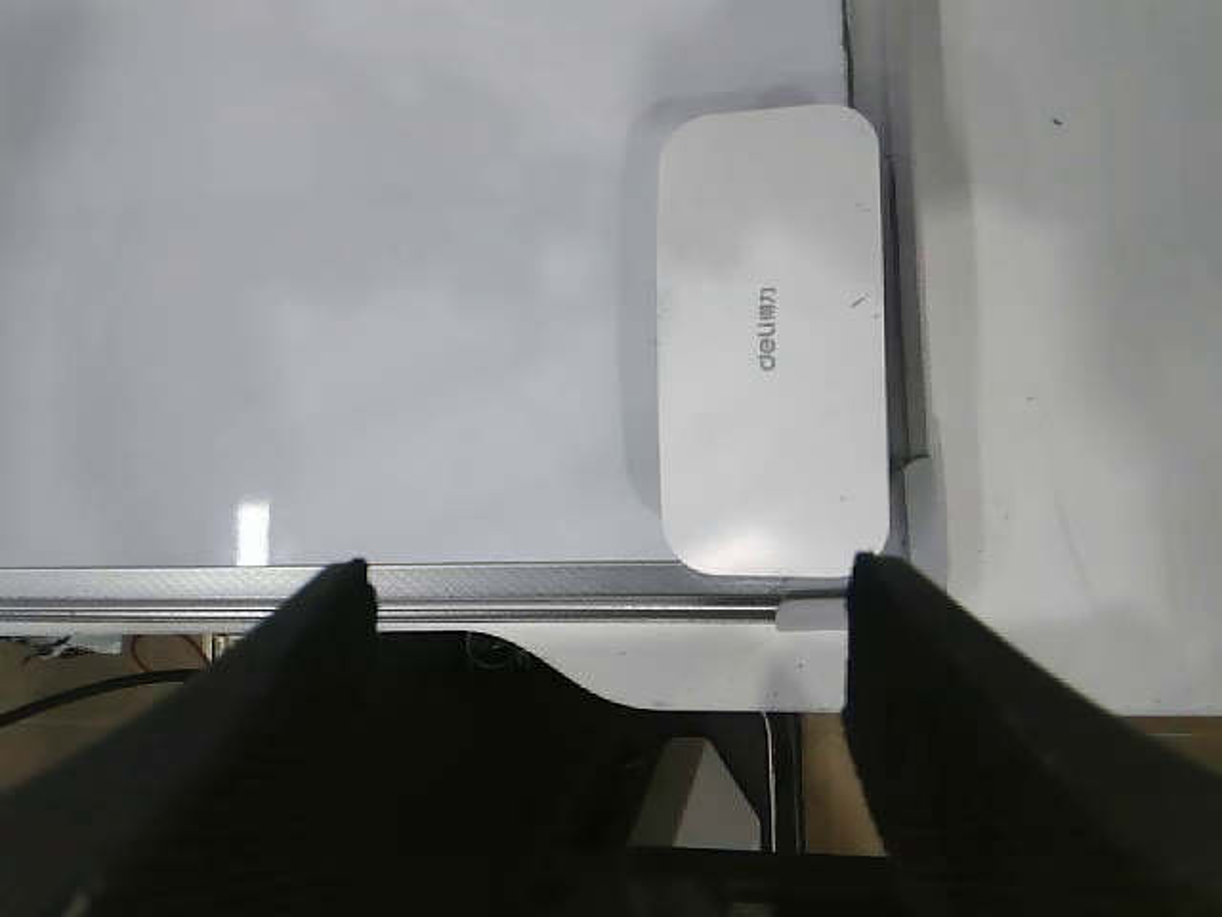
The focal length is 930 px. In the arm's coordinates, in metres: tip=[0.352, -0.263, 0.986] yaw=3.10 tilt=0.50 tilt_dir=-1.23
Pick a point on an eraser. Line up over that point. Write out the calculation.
Eraser: pixel (774, 344)
Spot straight below the gripper: (701, 532)
Gap right in the image ≈ 0.021 m
Gap up in the image ≈ 0.053 m
Image right, in the arm's axes = (cos(yaw), sin(yaw)) = (cos(3.10), sin(3.10)) = (-0.999, 0.042)
Image up, in the arm's axes = (-sin(yaw), cos(yaw)) = (-0.042, -0.999)
Move = gap right * image right + gap up * image up = 0.021 * (-0.999, 0.042) + 0.053 * (-0.042, -0.999) = (-0.023, -0.052) m
New position = tip + move = (0.352, -0.263) + (-0.023, -0.052) = (0.329, -0.315) m
Length of the move = sqrt((-0.023)^2 + (-0.052)^2) = 0.057 m
Lined up already (within 0.02 m)? 0.057 >= 0.02, so no
